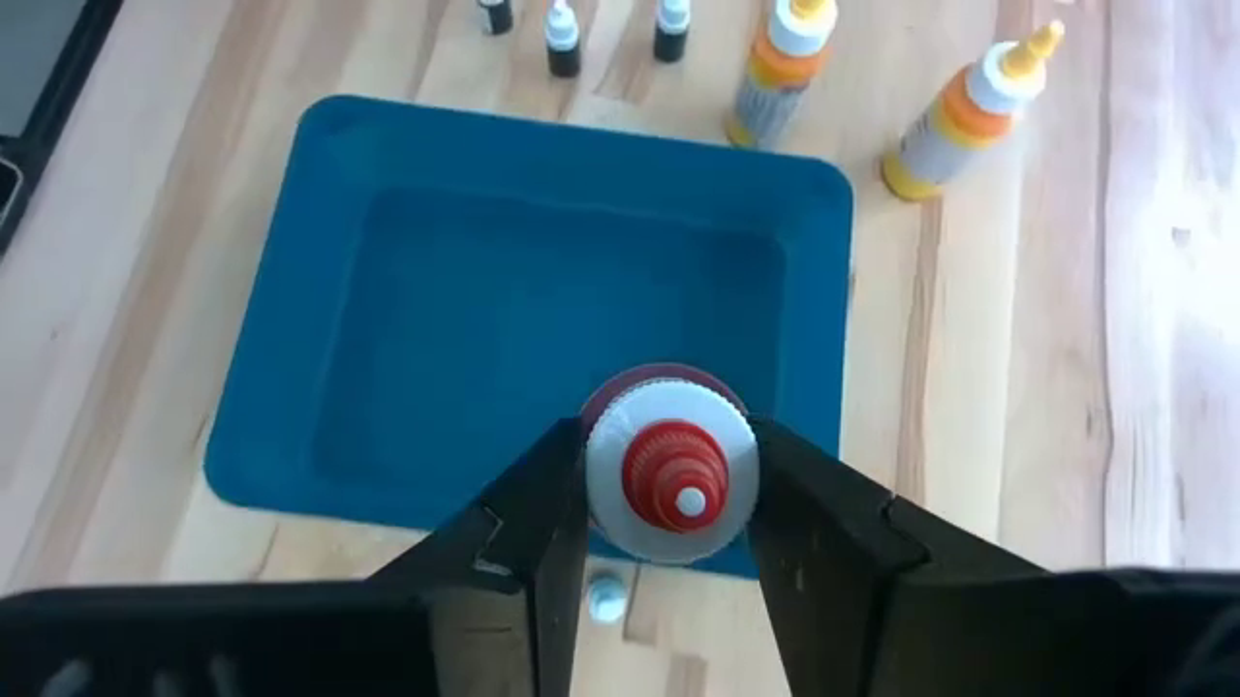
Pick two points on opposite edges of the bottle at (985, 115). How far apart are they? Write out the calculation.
Actual size ≈ 3.5 cm
Edges: (950, 84), (1006, 134)
Apparent size = sqrt((1006 - 950)^2 + (134 - 84)^2) = 75 px
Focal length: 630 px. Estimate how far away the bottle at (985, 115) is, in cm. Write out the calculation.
Depth = focal length * actual size / apparent size = 630 * 3.5 / 75 = 29.4 cm
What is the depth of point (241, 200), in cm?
34.3
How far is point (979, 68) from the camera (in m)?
0.28
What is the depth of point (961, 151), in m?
0.31
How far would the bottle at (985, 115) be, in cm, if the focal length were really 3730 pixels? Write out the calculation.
Depth = focal length * actual size / apparent size = 3730 * 3.5 / 75 = 174.1 cm
